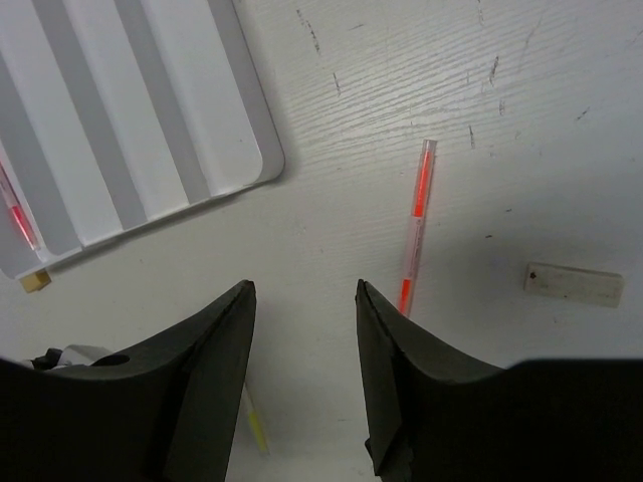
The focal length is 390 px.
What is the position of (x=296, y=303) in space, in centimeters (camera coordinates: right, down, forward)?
(-2.2, 5.0, 34.5)

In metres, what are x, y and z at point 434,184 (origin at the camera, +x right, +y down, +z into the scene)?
(0.080, -0.045, 0.279)

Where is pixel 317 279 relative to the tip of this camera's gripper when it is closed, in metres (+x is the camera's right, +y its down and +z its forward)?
(0.003, 0.011, 0.183)

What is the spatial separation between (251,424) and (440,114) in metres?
0.337

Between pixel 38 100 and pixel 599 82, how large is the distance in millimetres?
480

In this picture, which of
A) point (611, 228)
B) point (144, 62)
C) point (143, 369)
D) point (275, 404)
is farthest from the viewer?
point (275, 404)

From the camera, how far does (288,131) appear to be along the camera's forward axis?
0.310 metres

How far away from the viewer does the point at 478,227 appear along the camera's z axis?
0.276 m

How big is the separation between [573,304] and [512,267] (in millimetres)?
46

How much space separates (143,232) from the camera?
39.0 centimetres

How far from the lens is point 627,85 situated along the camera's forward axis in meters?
0.227

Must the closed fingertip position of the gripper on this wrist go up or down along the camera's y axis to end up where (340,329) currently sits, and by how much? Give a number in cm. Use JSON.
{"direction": "down", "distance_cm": 5.4}

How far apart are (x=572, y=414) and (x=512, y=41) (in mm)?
272

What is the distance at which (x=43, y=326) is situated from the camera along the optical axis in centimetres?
48.7

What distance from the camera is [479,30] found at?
0.247 meters

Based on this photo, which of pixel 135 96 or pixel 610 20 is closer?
pixel 610 20

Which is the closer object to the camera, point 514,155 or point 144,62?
point 514,155

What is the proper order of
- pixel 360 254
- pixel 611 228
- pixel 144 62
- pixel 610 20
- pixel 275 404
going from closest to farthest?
pixel 610 20, pixel 611 228, pixel 360 254, pixel 144 62, pixel 275 404

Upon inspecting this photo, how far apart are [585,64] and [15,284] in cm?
61.7

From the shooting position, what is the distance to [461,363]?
7.5 cm

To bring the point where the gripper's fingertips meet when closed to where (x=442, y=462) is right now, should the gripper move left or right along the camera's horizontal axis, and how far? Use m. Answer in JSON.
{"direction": "right", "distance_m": 0.024}

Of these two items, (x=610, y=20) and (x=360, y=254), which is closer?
(x=610, y=20)

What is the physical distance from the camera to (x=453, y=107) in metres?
0.263

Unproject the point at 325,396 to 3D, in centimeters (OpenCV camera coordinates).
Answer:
(0.3, 13.6, 35.8)

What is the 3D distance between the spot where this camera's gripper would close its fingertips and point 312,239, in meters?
0.177

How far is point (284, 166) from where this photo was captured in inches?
12.51

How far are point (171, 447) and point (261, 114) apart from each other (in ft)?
0.882
